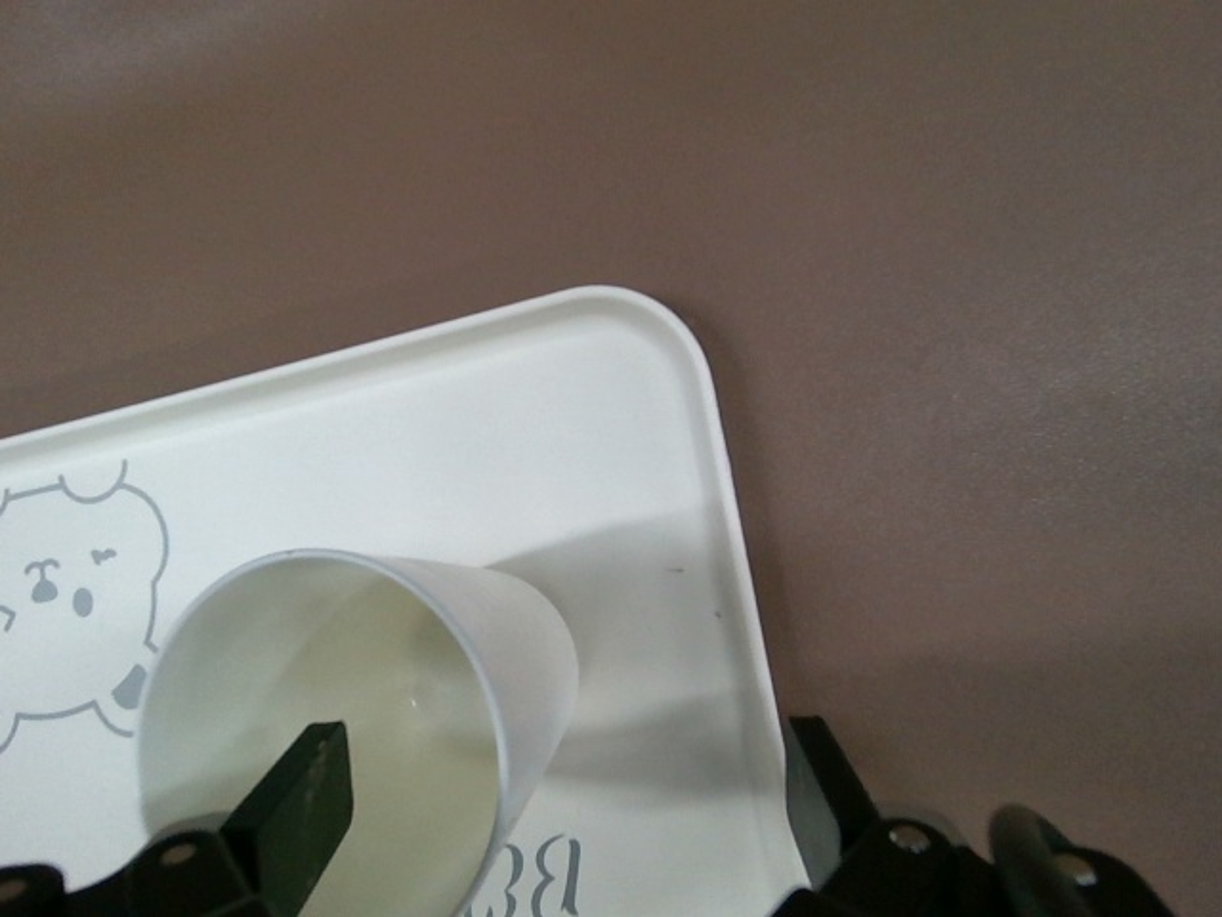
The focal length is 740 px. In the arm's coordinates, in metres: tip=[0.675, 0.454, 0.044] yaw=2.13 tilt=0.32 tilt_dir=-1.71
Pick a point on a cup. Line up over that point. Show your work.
Cup: at (443, 663)
Where the gripper would land: (567, 730)
Error right in the image ≈ -0.047 m
Error up in the image ≈ 0.007 m
Image right, in the arm's axes = (cos(yaw), sin(yaw)) = (cos(2.13), sin(2.13)) = (-0.531, 0.848)
Image up, in the arm's axes = (-sin(yaw), cos(yaw)) = (-0.848, -0.531)
Move = error right × image right + error up × image up = -0.047 × (-0.531, 0.848) + 0.007 × (-0.848, -0.531) = (0.019, -0.044) m
Goal = tip + move = (0.675, 0.454) + (0.019, -0.044) = (0.694, 0.410) m
Distance to move = √(0.019² + (-0.044)²) = 0.048 m
Lined up already (within 0.02 m)? 0.048 ≥ 0.02, so no
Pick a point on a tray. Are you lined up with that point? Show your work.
Tray: at (537, 440)
Where the gripper would land: (567, 730)
Error right in the image ≈ -0.020 m
Error up in the image ≈ 0.070 m
Image right, in the arm's axes = (cos(yaw), sin(yaw)) = (cos(2.13), sin(2.13)) = (-0.531, 0.848)
Image up, in the arm's axes = (-sin(yaw), cos(yaw)) = (-0.848, -0.531)
Move = error right × image right + error up × image up = -0.020 × (-0.531, 0.848) + 0.070 × (-0.848, -0.531) = (-0.049, -0.054) m
Goal = tip + move = (0.675, 0.454) + (-0.049, -0.054) = (0.626, 0.400) m
Distance to move = √((-0.049)² + (-0.054)²) = 0.073 m
Lined up (within 0.02 m)? 0.073 ≥ 0.02, so no
